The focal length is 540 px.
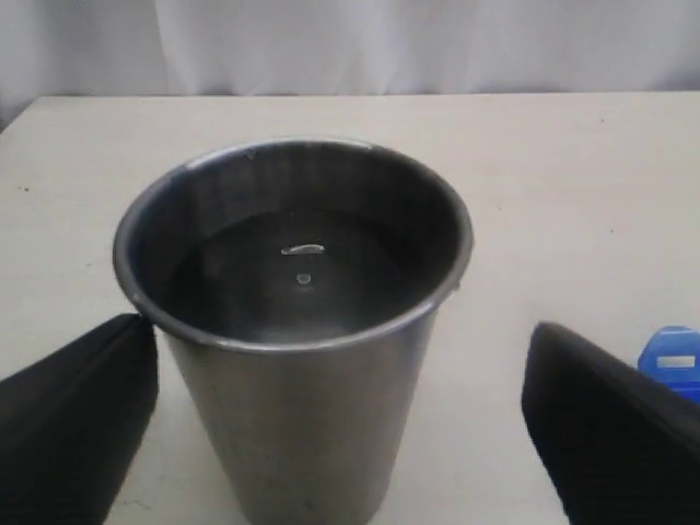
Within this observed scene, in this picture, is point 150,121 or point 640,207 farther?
point 150,121

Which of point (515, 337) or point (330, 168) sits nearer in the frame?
point (330, 168)

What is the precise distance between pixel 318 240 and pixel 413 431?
3.83 inches

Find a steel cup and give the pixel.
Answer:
[295, 328]

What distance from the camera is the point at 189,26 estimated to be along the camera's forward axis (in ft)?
1.512

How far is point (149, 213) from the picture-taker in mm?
138

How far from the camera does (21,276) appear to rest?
303 millimetres

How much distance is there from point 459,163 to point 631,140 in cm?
13.5

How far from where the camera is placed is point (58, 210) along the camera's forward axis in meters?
0.353

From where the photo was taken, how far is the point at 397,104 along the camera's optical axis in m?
0.474

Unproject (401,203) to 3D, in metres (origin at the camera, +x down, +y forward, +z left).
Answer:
(-0.010, 0.157, -0.016)

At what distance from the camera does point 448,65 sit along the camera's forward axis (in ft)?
1.587

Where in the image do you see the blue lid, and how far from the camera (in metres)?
(673, 361), 0.241 metres

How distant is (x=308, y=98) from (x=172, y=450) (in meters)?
0.343

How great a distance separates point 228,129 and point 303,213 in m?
0.295

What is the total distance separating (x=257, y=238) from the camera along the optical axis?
170mm

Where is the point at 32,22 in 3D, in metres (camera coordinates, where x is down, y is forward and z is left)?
(-0.182, 0.458, 0.266)

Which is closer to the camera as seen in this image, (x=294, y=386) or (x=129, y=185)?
(x=294, y=386)

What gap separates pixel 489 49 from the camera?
1.562 ft
